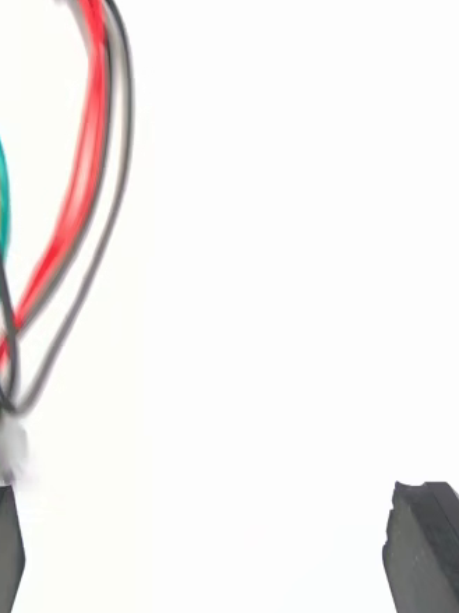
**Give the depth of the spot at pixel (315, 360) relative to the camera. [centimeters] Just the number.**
18

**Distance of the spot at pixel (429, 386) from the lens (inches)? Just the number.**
8

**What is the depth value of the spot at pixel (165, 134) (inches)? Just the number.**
6

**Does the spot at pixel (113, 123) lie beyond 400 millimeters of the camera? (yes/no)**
no

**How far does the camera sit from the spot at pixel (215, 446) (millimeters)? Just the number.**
181

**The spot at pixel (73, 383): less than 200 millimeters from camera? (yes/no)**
yes

